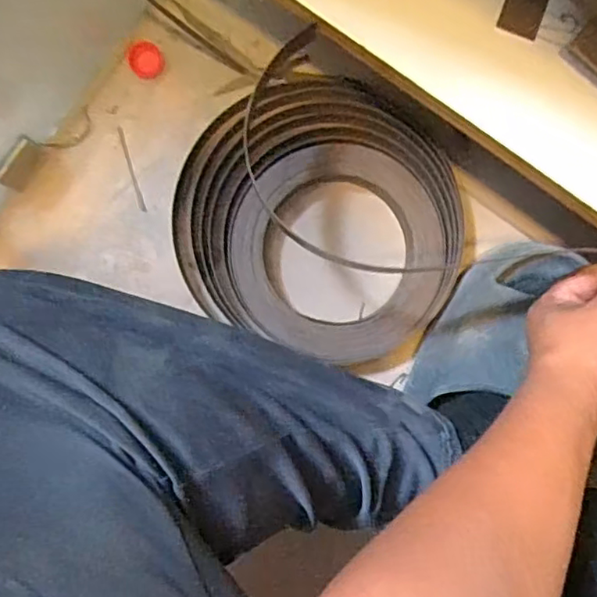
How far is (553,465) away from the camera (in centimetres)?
33.6

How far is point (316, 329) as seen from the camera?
523mm

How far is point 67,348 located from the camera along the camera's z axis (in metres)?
0.24

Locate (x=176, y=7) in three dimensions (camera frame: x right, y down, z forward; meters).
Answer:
(-0.109, -0.260, 0.547)

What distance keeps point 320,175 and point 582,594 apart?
1.231 ft

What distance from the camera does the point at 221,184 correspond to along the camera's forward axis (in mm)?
523

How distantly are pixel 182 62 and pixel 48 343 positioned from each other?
38.8cm

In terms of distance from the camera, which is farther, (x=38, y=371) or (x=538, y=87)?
(x=538, y=87)

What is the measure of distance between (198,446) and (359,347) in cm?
28.2

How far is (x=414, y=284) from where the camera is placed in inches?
20.63

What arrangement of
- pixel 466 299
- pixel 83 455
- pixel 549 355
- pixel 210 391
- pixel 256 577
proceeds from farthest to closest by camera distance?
pixel 256 577 → pixel 466 299 → pixel 549 355 → pixel 210 391 → pixel 83 455

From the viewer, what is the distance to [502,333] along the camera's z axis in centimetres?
49.1

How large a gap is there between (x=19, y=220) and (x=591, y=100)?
46.2cm

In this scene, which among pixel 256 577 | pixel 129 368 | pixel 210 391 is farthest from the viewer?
pixel 256 577

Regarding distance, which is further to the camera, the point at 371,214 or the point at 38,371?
the point at 371,214

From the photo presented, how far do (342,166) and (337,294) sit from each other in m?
0.11

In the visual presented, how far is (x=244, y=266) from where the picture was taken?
0.52m

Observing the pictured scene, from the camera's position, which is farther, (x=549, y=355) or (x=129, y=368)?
(x=549, y=355)

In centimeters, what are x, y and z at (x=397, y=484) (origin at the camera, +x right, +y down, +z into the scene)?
(6.4, 12.0, 39.5)

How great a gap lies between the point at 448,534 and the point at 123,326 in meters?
0.17

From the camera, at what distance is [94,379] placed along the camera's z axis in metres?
0.24

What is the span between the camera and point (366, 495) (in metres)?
0.37

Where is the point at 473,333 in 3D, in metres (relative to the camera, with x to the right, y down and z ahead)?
(0.143, 0.028, 0.499)
